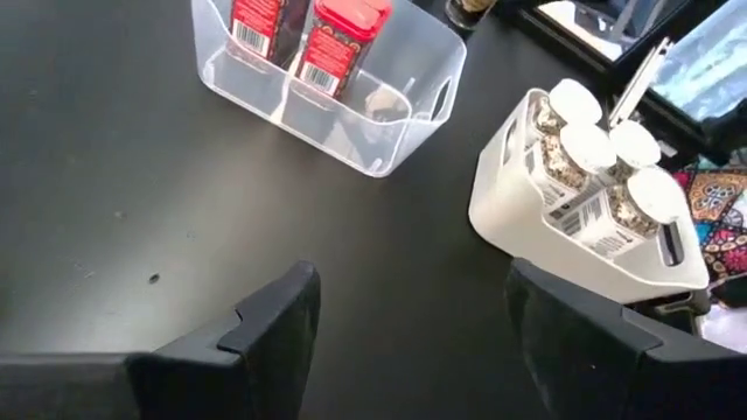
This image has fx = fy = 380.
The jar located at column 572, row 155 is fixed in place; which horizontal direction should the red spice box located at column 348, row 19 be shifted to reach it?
right
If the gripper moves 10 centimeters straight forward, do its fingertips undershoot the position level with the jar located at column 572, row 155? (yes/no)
yes
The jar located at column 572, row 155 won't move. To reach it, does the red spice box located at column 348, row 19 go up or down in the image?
down
